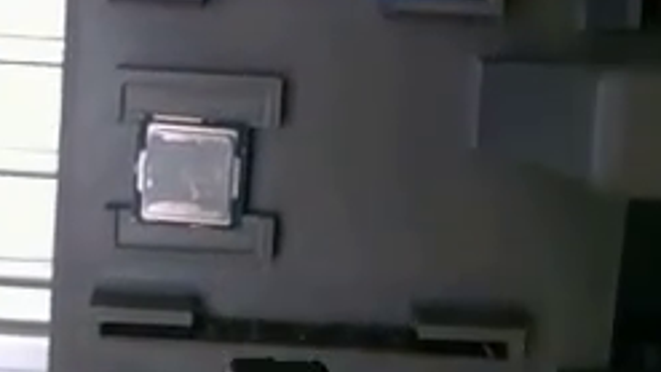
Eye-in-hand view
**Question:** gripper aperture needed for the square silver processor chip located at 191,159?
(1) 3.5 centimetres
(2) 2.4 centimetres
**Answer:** 1

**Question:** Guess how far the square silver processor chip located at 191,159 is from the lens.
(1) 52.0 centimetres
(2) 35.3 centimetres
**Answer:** 2

